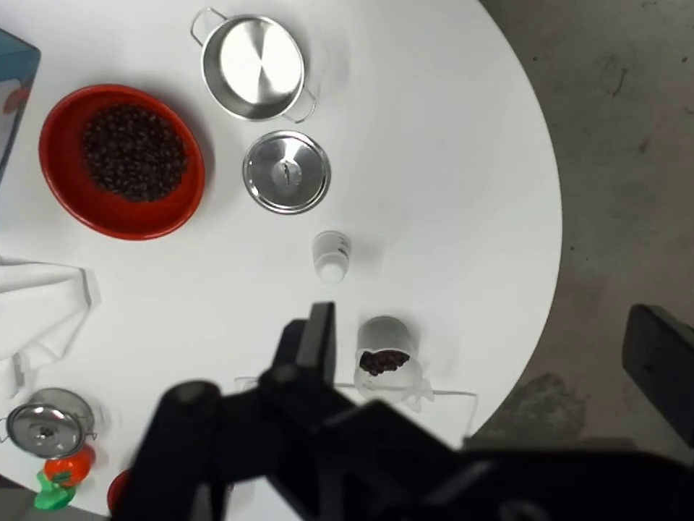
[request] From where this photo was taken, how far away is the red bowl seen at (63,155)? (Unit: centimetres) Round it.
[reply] about 57 centimetres
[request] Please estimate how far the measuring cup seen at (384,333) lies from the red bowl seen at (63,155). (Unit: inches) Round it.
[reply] about 16 inches
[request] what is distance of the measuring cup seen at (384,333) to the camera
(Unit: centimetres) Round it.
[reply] about 66 centimetres
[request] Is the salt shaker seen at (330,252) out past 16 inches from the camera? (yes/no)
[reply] yes
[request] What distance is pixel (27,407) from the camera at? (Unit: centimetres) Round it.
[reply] about 73 centimetres
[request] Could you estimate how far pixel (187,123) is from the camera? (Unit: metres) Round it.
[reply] about 0.59 metres
